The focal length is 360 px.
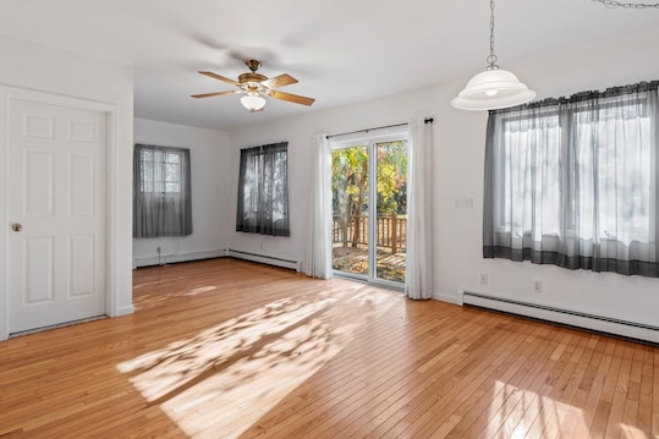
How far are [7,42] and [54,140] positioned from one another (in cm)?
88

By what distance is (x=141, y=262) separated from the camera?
6.40 meters

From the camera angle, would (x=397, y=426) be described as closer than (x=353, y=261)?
Yes

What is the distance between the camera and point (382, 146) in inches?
206

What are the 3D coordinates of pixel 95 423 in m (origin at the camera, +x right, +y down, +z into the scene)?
(-1.30, 1.14, 2.02)

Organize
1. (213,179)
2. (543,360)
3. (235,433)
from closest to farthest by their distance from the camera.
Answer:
(235,433)
(543,360)
(213,179)

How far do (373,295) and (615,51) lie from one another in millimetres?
3546

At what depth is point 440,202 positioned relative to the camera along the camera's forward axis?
450cm

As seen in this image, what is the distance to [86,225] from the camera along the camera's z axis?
3.65 m

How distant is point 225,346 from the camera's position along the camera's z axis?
10.1 ft

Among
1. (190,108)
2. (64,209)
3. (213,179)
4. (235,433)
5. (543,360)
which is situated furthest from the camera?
(213,179)

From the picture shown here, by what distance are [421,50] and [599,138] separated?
5.93ft

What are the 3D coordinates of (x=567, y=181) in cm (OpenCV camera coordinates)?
(227, -36, 345)

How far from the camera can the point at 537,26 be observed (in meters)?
2.98

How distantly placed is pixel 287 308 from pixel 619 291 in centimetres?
322

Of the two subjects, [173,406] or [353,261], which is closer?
[173,406]

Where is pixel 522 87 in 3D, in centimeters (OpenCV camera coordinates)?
(100, -69, 186)

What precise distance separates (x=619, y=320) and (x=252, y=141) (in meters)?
6.00

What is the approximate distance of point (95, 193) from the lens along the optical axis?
12.1 ft

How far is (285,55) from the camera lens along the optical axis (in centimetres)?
350

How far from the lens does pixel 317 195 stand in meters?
5.62

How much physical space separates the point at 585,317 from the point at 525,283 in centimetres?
58

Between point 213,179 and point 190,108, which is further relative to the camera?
point 213,179
